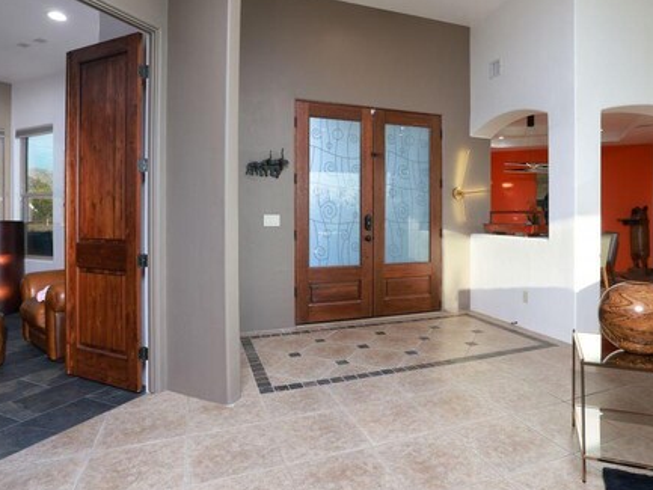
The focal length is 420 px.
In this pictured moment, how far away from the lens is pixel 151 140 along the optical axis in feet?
9.90

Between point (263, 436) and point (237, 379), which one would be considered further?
point (237, 379)

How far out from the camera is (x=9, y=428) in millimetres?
2692

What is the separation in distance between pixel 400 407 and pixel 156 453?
1.43m

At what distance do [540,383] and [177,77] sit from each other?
11.2 feet

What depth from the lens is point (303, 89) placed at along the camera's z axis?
179 inches

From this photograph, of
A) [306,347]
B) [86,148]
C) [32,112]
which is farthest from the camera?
[32,112]

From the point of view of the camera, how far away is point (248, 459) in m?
2.26

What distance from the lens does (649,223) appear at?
26.8ft

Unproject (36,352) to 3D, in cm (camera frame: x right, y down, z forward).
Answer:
(-263, 96, 413)

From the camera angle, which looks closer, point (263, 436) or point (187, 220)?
point (263, 436)

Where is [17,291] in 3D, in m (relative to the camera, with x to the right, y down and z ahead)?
(-4.05, 0.59, 5.92)

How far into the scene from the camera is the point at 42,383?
3354 mm

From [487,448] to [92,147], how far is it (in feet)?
10.8

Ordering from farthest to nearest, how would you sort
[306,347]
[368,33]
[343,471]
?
[368,33], [306,347], [343,471]

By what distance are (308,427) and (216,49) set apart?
8.09ft

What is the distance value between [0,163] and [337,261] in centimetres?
538

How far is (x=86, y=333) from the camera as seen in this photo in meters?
3.36

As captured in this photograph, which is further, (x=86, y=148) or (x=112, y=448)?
(x=86, y=148)

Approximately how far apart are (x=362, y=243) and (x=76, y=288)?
9.17ft

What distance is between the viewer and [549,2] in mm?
3935

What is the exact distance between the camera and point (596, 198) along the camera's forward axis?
379 cm

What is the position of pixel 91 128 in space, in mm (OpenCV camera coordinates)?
(-1734, -872, 3203)
